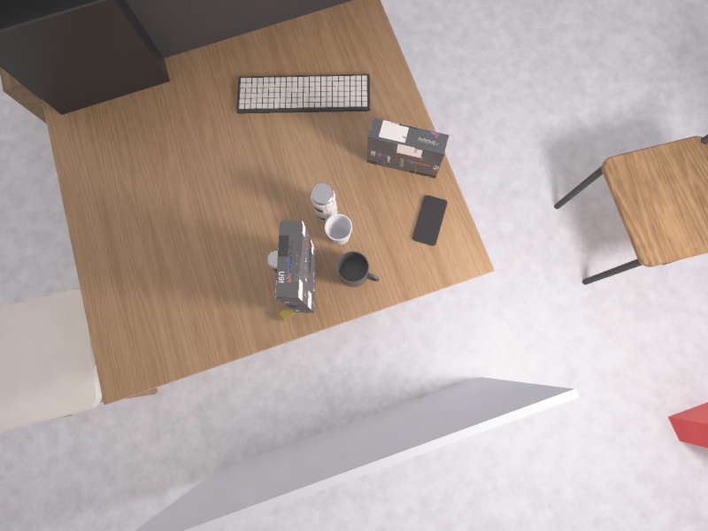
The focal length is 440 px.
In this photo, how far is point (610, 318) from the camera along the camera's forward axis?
6.503ft

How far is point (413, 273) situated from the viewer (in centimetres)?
130.3

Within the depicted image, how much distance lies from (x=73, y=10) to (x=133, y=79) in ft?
0.933

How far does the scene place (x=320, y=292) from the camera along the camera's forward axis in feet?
4.256

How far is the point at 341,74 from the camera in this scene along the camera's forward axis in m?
1.438

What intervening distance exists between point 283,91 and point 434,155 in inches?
22.03

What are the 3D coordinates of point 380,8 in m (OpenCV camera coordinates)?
(0.093, -0.886, 1.506)

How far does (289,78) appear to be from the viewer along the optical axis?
1436mm

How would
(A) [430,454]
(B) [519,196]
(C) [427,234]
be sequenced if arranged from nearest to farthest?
(C) [427,234]
(A) [430,454]
(B) [519,196]

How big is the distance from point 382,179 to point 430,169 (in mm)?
152

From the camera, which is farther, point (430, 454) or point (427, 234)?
point (430, 454)

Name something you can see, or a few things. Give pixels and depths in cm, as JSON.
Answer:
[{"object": "jar", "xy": [324, 201], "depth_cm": 119.9}, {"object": "box", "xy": [296, 267], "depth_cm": 99.8}, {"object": "keyboard", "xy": [303, 94], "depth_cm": 142.2}]

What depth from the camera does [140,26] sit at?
1310mm

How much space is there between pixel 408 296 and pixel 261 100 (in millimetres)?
789

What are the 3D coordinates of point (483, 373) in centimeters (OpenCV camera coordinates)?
(57.7, 47.8, 194.4)

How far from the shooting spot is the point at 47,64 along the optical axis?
1249 mm

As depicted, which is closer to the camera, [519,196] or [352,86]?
[352,86]

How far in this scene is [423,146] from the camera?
121.6cm
